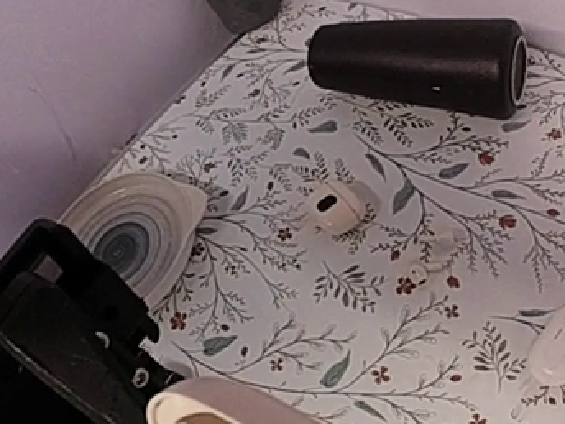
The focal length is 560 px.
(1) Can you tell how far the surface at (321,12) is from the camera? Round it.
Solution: Roughly 72 cm.
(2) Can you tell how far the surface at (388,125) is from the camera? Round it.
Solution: Roughly 56 cm.
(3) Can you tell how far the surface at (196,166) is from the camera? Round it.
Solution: Roughly 61 cm.
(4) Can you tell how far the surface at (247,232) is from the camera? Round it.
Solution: Roughly 53 cm.
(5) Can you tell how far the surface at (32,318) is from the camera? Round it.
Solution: Roughly 13 cm.
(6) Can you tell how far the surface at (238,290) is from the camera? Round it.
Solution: Roughly 50 cm.
